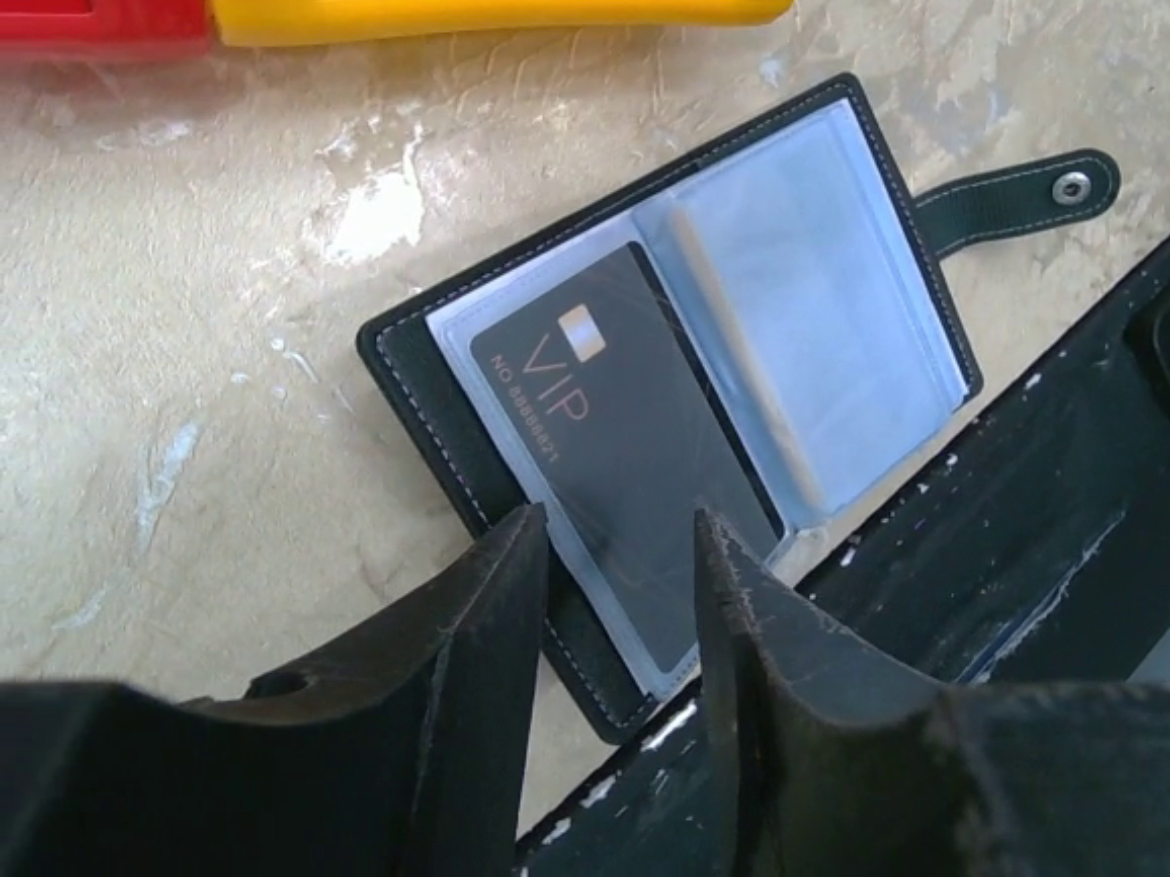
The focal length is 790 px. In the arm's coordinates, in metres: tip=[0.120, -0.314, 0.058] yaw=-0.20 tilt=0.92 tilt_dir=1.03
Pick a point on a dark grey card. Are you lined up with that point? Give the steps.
Dark grey card: pixel (596, 375)
Where the gripper would land if lowered vertically: (572, 509)
Offset right in the image ≈ 0.005 m
Offset up in the image ≈ 0.029 m
Image right, in the arm's axes = (cos(yaw), sin(yaw)) = (cos(-0.20), sin(-0.20)) = (0.980, -0.199)
Image up, in the arm's axes = (-sin(yaw), cos(yaw)) = (0.199, 0.980)
Move = offset right × image right + offset up × image up = 0.005 × (0.980, -0.199) + 0.029 × (0.199, 0.980) = (0.011, 0.027) m
Target = tip + move = (0.120, -0.314) + (0.011, 0.027) = (0.131, -0.287) m
Distance to move = √(0.011² + 0.027²) = 0.029 m
Lined up (within 0.02 m)? 0.029 ≥ 0.02, so no
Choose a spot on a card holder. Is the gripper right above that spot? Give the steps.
Card holder: pixel (735, 339)
Where the gripper would land if lowered vertically: (572, 509)
Offset right in the image ≈ 0.043 m
Offset up in the image ≈ 0.038 m
Image right, in the arm's axes = (cos(yaw), sin(yaw)) = (cos(-0.20), sin(-0.20)) = (0.980, -0.199)
Image up, in the arm's axes = (-sin(yaw), cos(yaw)) = (0.199, 0.980)
Move = offset right × image right + offset up × image up = 0.043 × (0.980, -0.199) + 0.038 × (0.199, 0.980) = (0.050, 0.029) m
Target = tip + move = (0.120, -0.314) + (0.050, 0.029) = (0.170, -0.285) m
Distance to move = √(0.050² + 0.029²) = 0.058 m
Lined up (within 0.02 m)? 0.058 ≥ 0.02, so no
